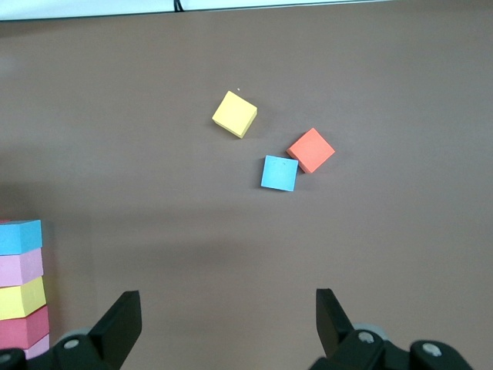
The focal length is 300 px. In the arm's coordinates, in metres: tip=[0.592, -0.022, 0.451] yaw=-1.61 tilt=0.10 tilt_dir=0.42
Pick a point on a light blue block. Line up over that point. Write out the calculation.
Light blue block: pixel (280, 169)
Where the gripper would land: (250, 208)
Gap right in the picture ≈ 0.056 m
Gap up in the picture ≈ 0.077 m
Picture right, in the arm's axes = (cos(yaw), sin(yaw)) = (cos(-1.61), sin(-1.61)) = (-0.039, -0.999)
Picture up, in the arm's axes = (-sin(yaw), cos(yaw)) = (0.999, -0.039)
Move = gap right × picture right + gap up × picture up = 0.056 × (-0.039, -0.999) + 0.077 × (0.999, -0.039) = (0.075, -0.059) m
Target = tip + move = (0.592, -0.022) + (0.075, -0.059) = (0.667, -0.081) m
Distance to move = √(0.075² + (-0.059)²) = 0.095 m
Lined up already (within 0.02 m)? 0.095 ≥ 0.02, so no
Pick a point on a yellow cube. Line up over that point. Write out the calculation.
Yellow cube: pixel (235, 115)
Where the gripper would land: (250, 208)
Gap right in the picture ≈ -0.025 m
Gap up in the picture ≈ 0.179 m
Picture right, in the arm's axes = (cos(yaw), sin(yaw)) = (cos(-1.61), sin(-1.61)) = (-0.039, -0.999)
Picture up, in the arm's axes = (-sin(yaw), cos(yaw)) = (0.999, -0.039)
Move = gap right × picture right + gap up × picture up = -0.025 × (-0.039, -0.999) + 0.179 × (0.999, -0.039) = (0.180, 0.018) m
Target = tip + move = (0.592, -0.022) + (0.180, 0.018) = (0.772, -0.004) m
Distance to move = √(0.180² + 0.018²) = 0.181 m
Lined up already (within 0.02 m)? 0.181 ≥ 0.02, so no
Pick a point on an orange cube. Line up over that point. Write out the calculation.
Orange cube: pixel (312, 150)
Where the gripper would land: (250, 208)
Gap right in the picture ≈ 0.117 m
Gap up in the picture ≈ 0.112 m
Picture right, in the arm's axes = (cos(yaw), sin(yaw)) = (cos(-1.61), sin(-1.61)) = (-0.039, -0.999)
Picture up, in the arm's axes = (-sin(yaw), cos(yaw)) = (0.999, -0.039)
Move = gap right × picture right + gap up × picture up = 0.117 × (-0.039, -0.999) + 0.112 × (0.999, -0.039) = (0.107, -0.121) m
Target = tip + move = (0.592, -0.022) + (0.107, -0.121) = (0.699, -0.143) m
Distance to move = √(0.107² + (-0.121)²) = 0.162 m
Lined up already (within 0.02 m)? 0.162 ≥ 0.02, so no
